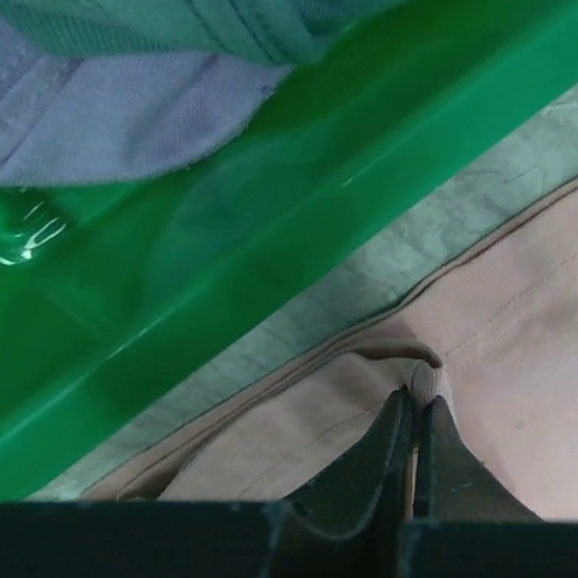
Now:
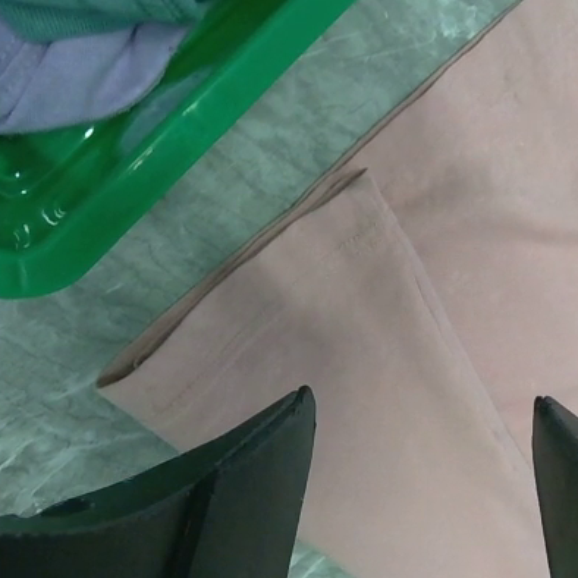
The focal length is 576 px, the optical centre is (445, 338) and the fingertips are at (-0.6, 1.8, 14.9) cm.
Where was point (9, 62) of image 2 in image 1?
[13, 84]
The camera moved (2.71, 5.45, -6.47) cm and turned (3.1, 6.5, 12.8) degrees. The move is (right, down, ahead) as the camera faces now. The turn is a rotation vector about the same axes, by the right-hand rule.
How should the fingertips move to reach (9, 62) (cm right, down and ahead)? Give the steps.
Match in image 1: (13, 84)
Lens distortion: small
Without the rotation = (13, 84) rotated by (-3.1, -6.5, -12.8) degrees = (-137, 213)
Disparity in y = 213 - 62 = 151 px
Pixels from centre = 213 - 338 = -125 px
Depth = (focal length · move down - pixels from centre · move ahead) / disparity = (576 · 5.45 - (-125) · (-6.47)) / 151 = (3139.2 - 808.75) / 151 = 2330.45 / 151 = 15.4 cm
Right of the camera ≈ -11.8 cm
Down from the camera ≈ -7.5 cm
Offset = (right, down, depth) - fingertips = (-11.8, -7.5, 15.4) - (-0.6, 1.8, 14.9) = (-11.2, -9.3, 0.5) cm
Between the fingers? no
